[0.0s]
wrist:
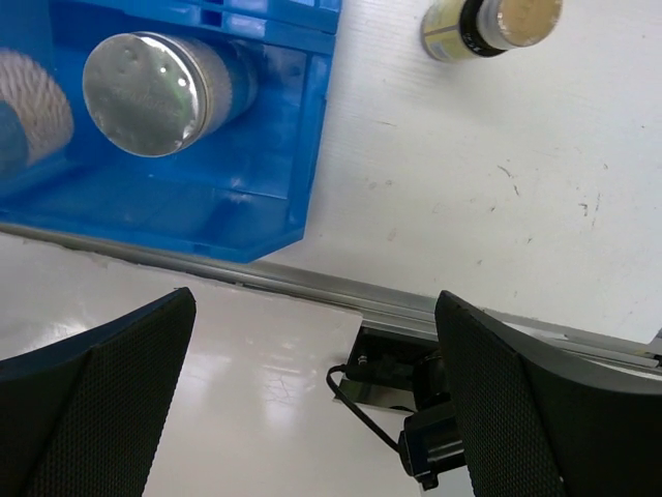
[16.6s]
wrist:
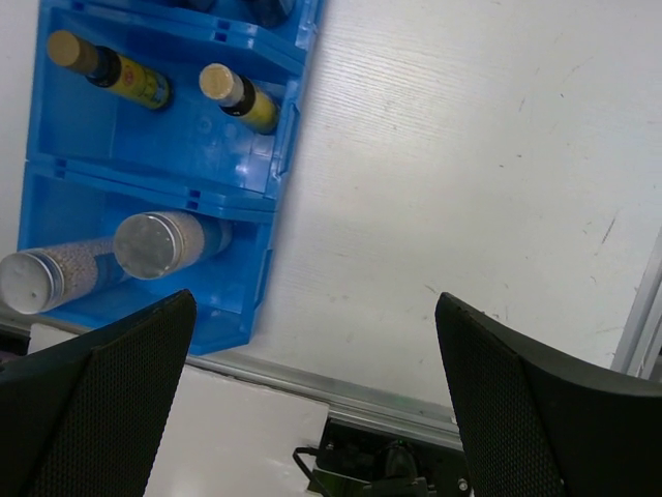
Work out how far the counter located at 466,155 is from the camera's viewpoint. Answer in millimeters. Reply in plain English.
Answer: Its depth is about 457 mm.
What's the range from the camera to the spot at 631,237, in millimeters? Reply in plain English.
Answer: Depth: 455 mm.
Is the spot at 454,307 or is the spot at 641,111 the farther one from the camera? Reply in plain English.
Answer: The spot at 641,111, by depth.
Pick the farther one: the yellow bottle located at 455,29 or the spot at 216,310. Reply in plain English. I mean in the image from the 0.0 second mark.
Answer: The spot at 216,310, I'd say.
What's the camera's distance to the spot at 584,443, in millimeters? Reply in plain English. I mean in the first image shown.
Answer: Roughly 62 mm.
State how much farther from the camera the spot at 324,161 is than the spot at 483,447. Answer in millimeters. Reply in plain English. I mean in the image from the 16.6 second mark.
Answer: Close to 369 mm.
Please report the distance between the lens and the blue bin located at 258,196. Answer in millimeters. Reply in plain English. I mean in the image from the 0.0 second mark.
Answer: Depth: 366 mm.
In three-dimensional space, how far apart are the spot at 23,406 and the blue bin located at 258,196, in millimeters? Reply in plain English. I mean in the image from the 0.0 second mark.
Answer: Straight line: 307 mm.
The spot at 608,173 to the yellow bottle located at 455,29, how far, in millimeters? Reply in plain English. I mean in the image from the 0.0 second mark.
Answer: I'd say 225 mm.
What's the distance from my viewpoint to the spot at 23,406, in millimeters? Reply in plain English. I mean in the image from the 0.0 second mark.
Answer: I'd estimate 69 mm.
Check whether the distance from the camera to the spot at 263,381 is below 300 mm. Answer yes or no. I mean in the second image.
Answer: No
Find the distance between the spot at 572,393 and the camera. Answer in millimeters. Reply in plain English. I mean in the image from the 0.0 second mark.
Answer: It's about 66 mm away.
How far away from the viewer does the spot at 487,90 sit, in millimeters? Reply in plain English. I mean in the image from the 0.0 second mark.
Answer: 330 mm from the camera.
